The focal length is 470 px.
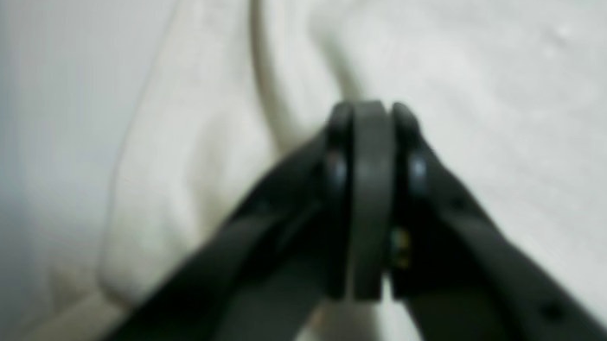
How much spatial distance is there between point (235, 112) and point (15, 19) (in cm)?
8.1

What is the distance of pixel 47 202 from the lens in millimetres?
166

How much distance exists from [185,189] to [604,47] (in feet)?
0.425

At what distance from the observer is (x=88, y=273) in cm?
16.3

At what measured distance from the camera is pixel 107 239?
0.527ft

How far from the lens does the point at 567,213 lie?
12.2cm

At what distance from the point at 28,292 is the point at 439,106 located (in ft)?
0.485

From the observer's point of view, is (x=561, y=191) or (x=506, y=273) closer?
(x=506, y=273)

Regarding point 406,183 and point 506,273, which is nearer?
point 506,273

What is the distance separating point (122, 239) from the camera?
0.160 metres

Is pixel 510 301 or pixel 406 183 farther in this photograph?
pixel 406 183

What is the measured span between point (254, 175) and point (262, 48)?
0.126 feet

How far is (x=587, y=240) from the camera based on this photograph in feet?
0.397

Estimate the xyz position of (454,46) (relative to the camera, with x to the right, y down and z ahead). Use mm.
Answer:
(43, -36, 129)

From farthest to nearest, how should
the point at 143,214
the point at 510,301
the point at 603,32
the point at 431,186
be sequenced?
the point at 143,214 → the point at 603,32 → the point at 431,186 → the point at 510,301

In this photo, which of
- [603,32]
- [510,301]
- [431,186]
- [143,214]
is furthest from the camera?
[143,214]

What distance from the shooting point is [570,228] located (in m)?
0.122

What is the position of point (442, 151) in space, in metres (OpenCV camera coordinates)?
(0.040, -0.005, 0.131)

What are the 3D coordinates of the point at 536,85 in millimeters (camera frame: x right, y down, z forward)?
(65, -24, 123)

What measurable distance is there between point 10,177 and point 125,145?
0.043 m

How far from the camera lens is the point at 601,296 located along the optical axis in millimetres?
120

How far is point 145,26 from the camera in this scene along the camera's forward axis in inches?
6.02

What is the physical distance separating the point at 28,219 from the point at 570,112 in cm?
17.3
